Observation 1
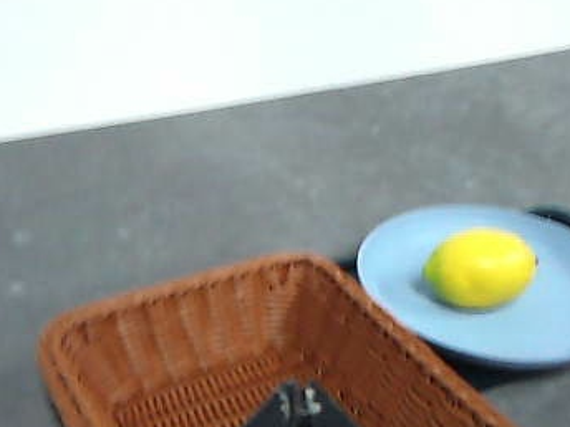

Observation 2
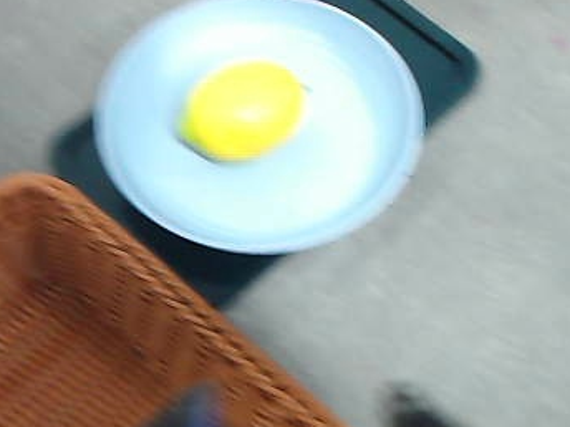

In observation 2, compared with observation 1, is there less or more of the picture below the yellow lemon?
more
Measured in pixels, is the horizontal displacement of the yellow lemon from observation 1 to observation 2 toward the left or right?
left
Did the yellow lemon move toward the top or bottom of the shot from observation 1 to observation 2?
top
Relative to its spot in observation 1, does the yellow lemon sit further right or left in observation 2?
left
